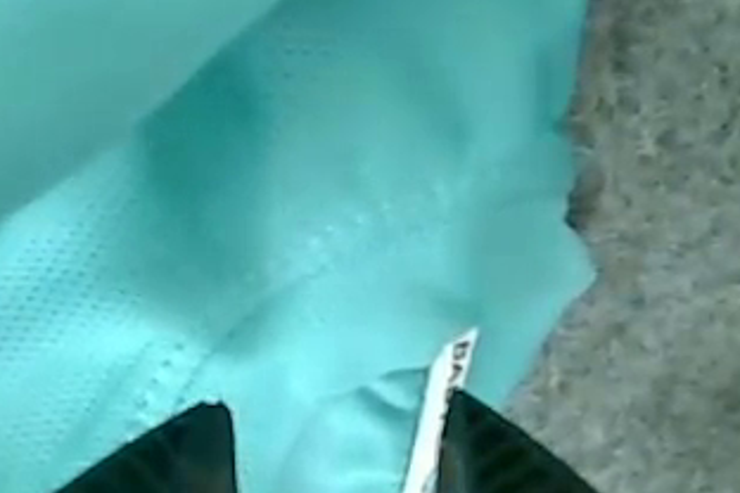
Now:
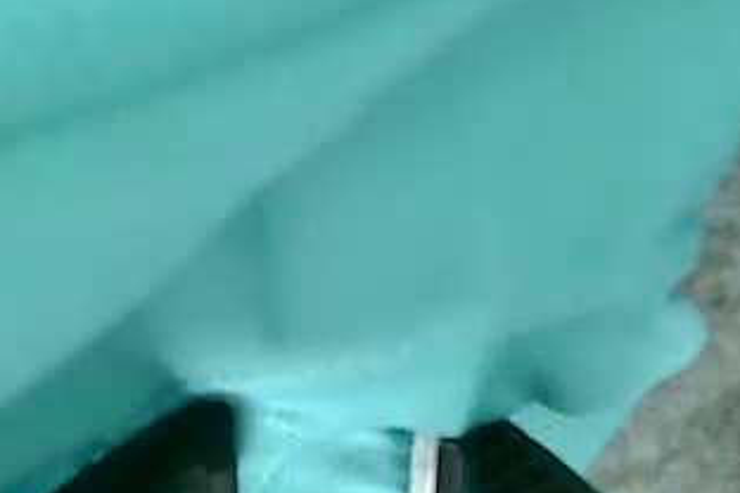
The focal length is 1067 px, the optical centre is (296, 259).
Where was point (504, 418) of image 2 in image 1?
[473, 392]
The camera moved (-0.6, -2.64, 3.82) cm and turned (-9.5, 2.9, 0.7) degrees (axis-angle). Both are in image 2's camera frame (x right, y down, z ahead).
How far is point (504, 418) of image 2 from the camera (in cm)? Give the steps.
Match in image 1: (473, 392)
Lens distortion: small
Without the rotation = (473, 392) rotated by (9.5, -2.9, -0.7) degrees = (417, 212)
Disparity in y = 212 - 418 = -206 px
Pixels from centre = 212 - 259 = -47 px
Depth = (focal length · move down - pixels from centre · move ahead) / disparity = (1067 · (-2.64) - (-47) · 3.82) / (-206) = (-2816.88 - (-179.54)) / (-206) = -2637.34 / (-206) = 12.8 cm
